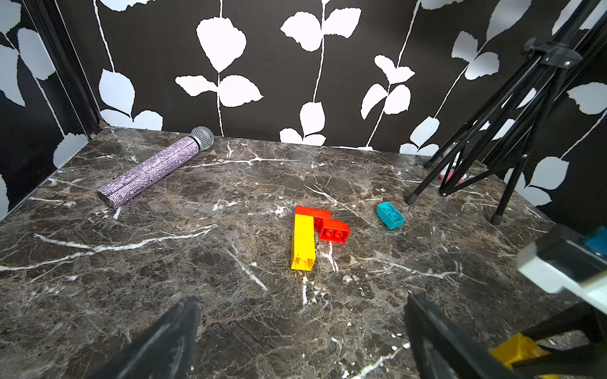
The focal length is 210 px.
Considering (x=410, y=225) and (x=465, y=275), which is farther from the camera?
(x=410, y=225)

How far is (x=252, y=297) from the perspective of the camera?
282mm

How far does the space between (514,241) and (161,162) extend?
2.429 feet

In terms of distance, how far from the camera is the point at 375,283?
0.330 m

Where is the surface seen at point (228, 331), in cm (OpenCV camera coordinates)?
(-8.1, 16.2, 25.0)

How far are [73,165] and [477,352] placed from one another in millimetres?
575

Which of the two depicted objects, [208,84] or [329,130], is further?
[329,130]

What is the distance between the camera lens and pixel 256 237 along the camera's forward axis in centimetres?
35.0

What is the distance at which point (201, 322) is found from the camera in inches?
9.88

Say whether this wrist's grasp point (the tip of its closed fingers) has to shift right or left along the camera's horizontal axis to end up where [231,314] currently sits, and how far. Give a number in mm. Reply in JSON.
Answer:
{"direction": "left", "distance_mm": 82}

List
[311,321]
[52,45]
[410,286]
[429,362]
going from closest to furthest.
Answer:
[429,362]
[311,321]
[410,286]
[52,45]

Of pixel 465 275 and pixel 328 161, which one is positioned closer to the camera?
pixel 465 275

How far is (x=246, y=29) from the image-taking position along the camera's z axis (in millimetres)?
452

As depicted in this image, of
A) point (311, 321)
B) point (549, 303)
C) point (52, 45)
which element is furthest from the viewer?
point (52, 45)

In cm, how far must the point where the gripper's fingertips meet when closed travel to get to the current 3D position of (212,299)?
22.4

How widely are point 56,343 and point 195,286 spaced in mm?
130

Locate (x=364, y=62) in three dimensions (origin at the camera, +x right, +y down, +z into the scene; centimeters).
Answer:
(16.3, -28.1, 52.3)

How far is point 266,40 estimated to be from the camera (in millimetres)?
469

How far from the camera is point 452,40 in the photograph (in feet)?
1.688

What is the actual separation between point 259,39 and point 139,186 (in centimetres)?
36.8

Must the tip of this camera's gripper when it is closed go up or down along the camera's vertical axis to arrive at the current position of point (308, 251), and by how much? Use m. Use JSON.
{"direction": "down", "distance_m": 0.042}

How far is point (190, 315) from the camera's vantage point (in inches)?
3.52

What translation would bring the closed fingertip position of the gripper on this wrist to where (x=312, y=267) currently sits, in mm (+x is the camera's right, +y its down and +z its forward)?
(21, 67, 224)

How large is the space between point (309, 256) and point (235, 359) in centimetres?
13.8

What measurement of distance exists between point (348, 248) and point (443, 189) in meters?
0.327

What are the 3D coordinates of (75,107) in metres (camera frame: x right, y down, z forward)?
(-0.488, -0.156, 0.465)

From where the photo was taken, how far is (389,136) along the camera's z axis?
66.1cm
